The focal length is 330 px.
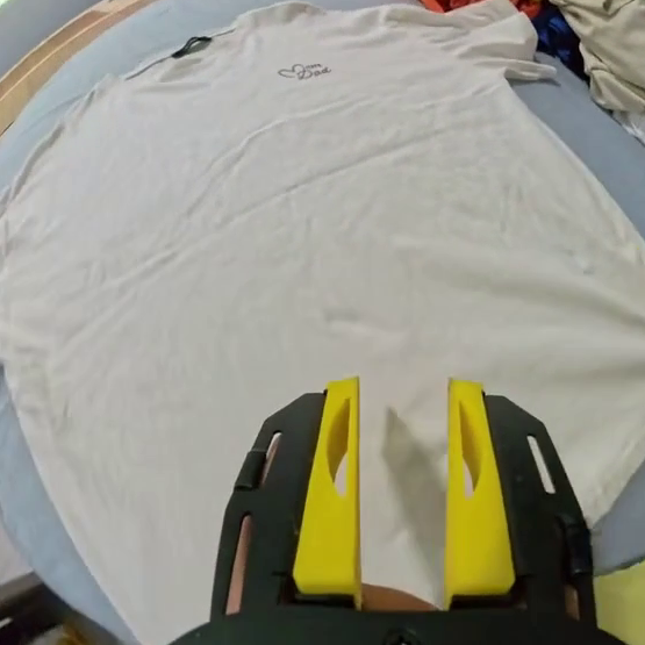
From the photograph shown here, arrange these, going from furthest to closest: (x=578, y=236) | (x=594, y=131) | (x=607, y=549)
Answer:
(x=594, y=131), (x=578, y=236), (x=607, y=549)

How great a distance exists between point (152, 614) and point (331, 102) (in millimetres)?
670

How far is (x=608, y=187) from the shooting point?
391mm

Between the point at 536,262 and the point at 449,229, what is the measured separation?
0.116 metres

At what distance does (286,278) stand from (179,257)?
0.132m

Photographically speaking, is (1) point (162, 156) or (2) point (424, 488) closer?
(2) point (424, 488)

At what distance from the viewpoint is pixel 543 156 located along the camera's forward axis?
0.398 metres

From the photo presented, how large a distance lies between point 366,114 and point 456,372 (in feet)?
1.237

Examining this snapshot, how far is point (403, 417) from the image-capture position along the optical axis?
29.7 centimetres

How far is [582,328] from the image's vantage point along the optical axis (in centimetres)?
31.1

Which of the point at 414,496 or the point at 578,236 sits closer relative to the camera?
the point at 414,496

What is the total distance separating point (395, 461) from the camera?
283 millimetres

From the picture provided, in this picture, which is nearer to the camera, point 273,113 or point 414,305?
point 414,305

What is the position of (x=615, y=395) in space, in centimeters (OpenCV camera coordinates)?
(34.6, 7.3, 27.9)

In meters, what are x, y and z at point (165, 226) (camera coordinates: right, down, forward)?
(-0.193, -0.121, 0.385)

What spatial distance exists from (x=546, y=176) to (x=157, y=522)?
0.655m

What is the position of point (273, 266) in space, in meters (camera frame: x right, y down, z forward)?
(-0.053, -0.060, 0.359)

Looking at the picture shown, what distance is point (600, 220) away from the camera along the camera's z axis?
0.361 m

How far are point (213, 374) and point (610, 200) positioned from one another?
2.002 feet

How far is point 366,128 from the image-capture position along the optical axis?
419mm

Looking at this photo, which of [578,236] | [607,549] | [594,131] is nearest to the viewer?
[607,549]

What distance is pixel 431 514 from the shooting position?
0.262 meters

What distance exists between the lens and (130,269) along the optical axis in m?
0.370
